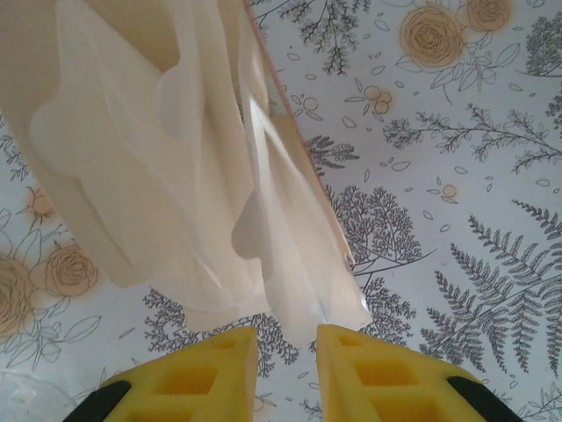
**What's the range from the camera to the spot at pixel (443, 202)?**
~19.6 cm

**Please report the distance between the lens and the spot at pixel (382, 239).**
~19.2 cm

**Answer this for the image: the spot at pixel (534, 331) closer to the camera than the spot at pixel (347, 364)? (Y/N)**
N

**Work out how far the spot at pixel (471, 314) is from the camera's viewpoint.**
~19.3 cm

**How far away does the spot at pixel (409, 283) sit from the point where this was shot?**
~19.1 cm

**how far away is the spot at pixel (68, 349) from the camera in this shot**
~17.4 cm

